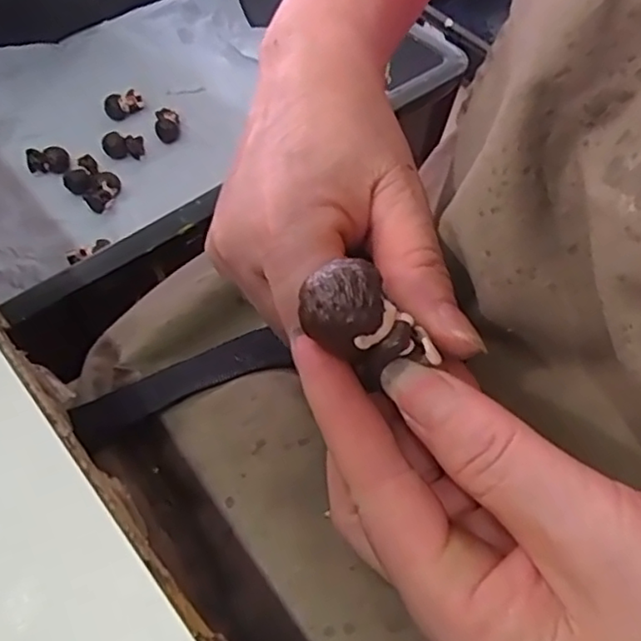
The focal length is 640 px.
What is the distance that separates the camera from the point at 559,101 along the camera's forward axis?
15.3cm

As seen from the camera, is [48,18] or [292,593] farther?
[48,18]

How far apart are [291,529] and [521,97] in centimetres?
14.1

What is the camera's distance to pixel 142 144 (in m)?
0.643

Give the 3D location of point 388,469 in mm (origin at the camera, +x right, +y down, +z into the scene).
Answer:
(17, 37, 160)

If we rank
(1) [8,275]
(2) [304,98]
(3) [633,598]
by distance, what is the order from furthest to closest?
(1) [8,275] → (2) [304,98] → (3) [633,598]

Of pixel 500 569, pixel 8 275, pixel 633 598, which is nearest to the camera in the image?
pixel 633 598

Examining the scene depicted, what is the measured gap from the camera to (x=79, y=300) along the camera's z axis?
1.319 ft

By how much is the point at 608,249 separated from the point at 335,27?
12.7 cm

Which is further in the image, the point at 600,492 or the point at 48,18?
the point at 48,18

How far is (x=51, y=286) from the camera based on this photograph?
393mm

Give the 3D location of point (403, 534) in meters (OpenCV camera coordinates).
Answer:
(0.020, 0.052, 0.154)

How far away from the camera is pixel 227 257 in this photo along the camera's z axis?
8.06 inches

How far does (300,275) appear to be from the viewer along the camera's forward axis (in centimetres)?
18.8

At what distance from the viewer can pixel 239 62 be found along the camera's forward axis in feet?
2.376

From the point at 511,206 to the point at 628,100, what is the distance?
0.036m

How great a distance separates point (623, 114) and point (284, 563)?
0.155 metres

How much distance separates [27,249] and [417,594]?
515 millimetres

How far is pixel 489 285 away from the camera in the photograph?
0.608ft

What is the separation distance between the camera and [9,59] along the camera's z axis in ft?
2.168

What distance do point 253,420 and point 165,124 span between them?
0.497 m

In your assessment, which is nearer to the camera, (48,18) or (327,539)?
(327,539)

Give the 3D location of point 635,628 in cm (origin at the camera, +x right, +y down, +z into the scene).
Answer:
(6.3, 6.2, 12.8)
